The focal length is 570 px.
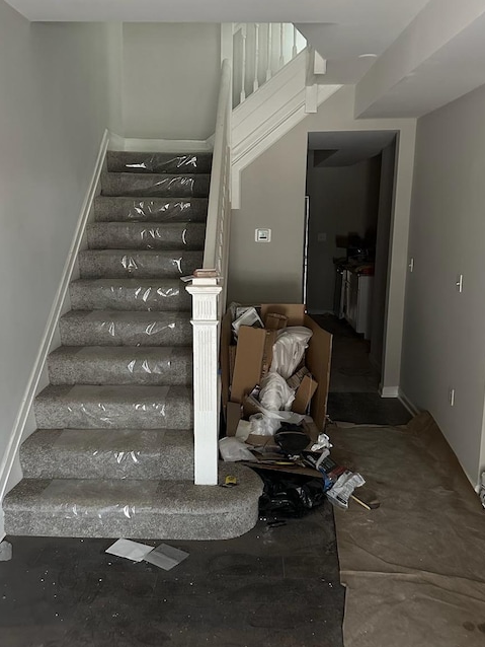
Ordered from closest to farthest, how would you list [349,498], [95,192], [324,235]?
1. [349,498]
2. [95,192]
3. [324,235]

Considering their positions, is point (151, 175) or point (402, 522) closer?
point (402, 522)

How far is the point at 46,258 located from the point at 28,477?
3.84ft

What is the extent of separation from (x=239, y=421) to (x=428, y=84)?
2118 mm

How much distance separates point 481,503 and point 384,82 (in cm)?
231

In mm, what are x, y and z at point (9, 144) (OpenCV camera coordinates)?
(-1080, -829, 2586)

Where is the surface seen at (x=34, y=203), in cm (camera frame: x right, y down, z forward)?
(-108, -63, 292)

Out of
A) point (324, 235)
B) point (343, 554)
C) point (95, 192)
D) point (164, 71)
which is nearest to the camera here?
point (343, 554)

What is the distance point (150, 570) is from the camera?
7.88ft

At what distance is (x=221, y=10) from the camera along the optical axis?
2.42 meters

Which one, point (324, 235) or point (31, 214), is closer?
point (31, 214)

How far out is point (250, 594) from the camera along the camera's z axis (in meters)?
2.27

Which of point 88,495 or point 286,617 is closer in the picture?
point 286,617

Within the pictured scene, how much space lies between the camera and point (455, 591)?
2327mm

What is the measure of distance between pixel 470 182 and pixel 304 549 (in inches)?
84.3

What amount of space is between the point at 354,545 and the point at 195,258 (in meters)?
2.01

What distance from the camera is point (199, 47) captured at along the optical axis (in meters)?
4.98

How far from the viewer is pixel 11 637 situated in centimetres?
202

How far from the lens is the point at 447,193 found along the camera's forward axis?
11.7ft

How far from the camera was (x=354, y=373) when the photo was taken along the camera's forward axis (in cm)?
533

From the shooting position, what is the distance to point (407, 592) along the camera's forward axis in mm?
2319

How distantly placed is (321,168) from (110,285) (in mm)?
4950

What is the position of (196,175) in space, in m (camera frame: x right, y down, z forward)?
(-0.35, -1.13, 4.32)
